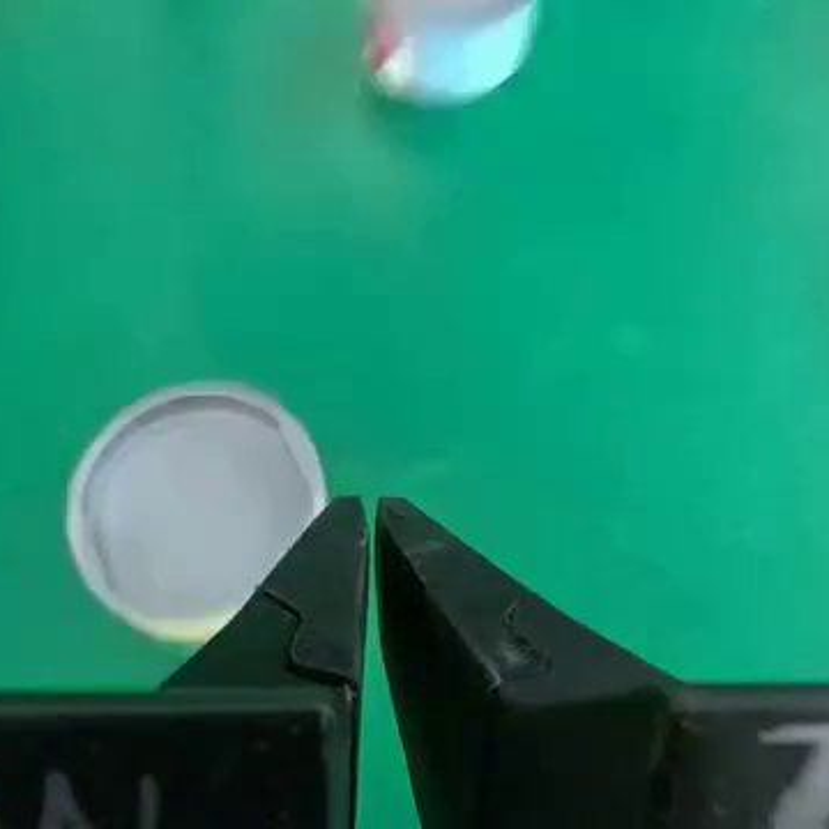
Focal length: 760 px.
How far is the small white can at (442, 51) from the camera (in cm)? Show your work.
Actual size ~ 5.9 cm
Edge pixels: (367, 51), (526, 51)
Size in pixels = 526 - 367 = 159 px
Distance = focal length * actual size / size in pixels = 760 * 5.9 / 159 = 28.2 cm
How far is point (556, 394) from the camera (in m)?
0.23
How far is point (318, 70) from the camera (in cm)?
29.7
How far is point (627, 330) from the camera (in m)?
0.24
